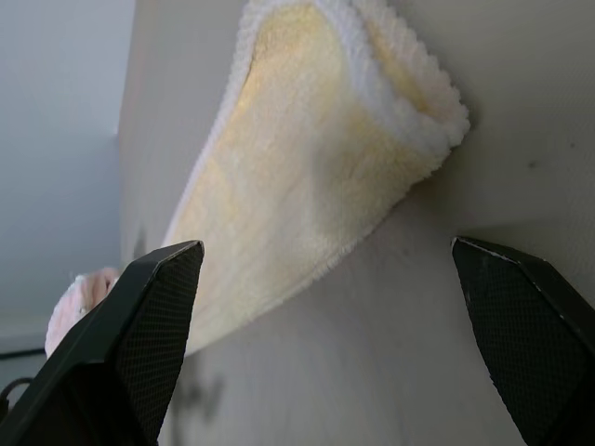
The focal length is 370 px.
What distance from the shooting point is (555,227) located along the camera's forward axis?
0.261 ft

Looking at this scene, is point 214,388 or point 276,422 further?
point 214,388

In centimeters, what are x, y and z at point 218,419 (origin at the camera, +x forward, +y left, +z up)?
(26.0, 5.4, -14.2)

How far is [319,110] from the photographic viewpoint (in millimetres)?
132

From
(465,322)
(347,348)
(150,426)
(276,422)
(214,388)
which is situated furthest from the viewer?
(214,388)

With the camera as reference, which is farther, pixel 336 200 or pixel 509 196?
pixel 336 200

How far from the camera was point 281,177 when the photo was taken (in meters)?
0.164

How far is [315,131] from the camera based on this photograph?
135mm

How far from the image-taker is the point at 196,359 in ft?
0.981

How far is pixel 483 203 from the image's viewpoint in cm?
9.1

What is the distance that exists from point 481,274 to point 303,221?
7.9 centimetres

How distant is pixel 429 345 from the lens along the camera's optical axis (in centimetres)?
10.4

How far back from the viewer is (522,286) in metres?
0.070

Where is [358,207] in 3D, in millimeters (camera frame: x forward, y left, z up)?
(122, -21, 5)

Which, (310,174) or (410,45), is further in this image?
(310,174)

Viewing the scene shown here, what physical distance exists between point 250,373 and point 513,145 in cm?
18.0

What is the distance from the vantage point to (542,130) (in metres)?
0.081

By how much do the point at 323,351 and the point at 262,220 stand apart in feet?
0.231

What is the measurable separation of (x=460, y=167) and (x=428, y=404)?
0.220 feet

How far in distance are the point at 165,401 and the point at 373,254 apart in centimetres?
7.5

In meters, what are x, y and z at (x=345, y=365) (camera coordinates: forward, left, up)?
(0.135, -0.019, -0.053)

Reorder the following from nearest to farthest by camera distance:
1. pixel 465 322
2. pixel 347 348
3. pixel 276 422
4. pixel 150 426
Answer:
pixel 150 426 → pixel 465 322 → pixel 347 348 → pixel 276 422
